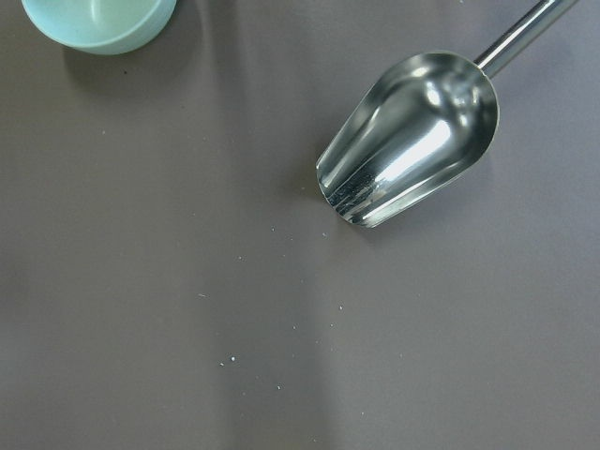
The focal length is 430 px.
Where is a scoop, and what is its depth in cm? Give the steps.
Location: (424, 124)
Opposite edges: (409, 58), (491, 140)
Apparent size = √((491 − 409)² + (140 − 58)²) = 116 px
Real size ≈ 8.5 cm
Depth = focal length × real size ÷ apparent size = 430 × 8.5 ÷ 116 = 31.5 cm
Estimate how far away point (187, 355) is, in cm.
37.5
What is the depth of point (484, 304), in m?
0.344
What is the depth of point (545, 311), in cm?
33.8
